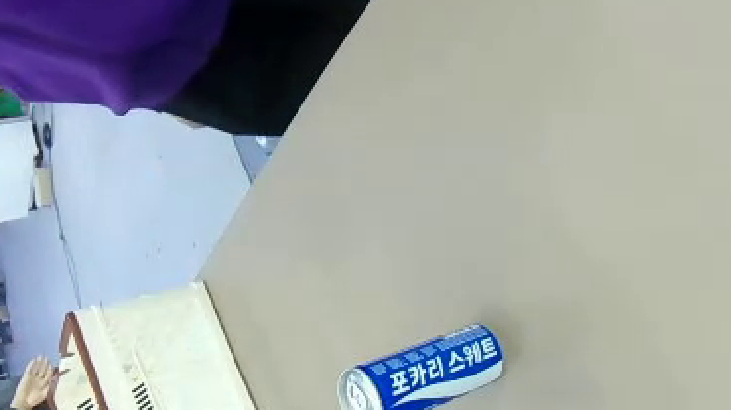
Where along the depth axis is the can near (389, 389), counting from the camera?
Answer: about 19.8 in
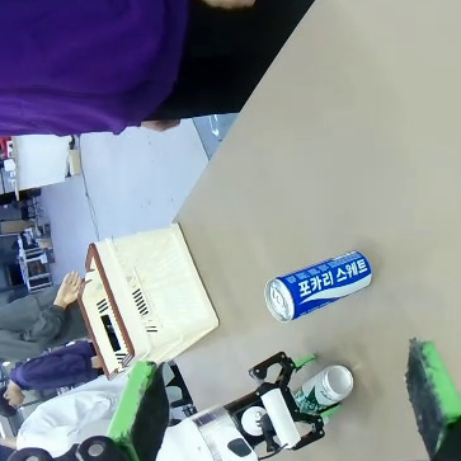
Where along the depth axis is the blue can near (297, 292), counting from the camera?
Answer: about 19.8 in
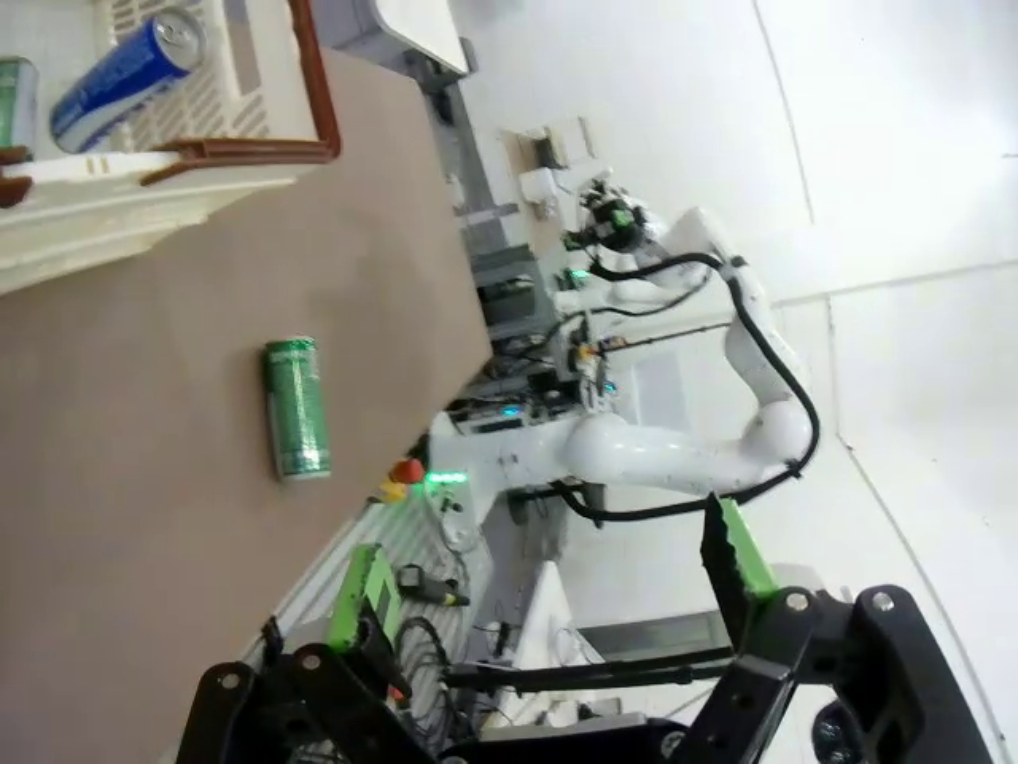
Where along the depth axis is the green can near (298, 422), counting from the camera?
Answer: about 20.0 in
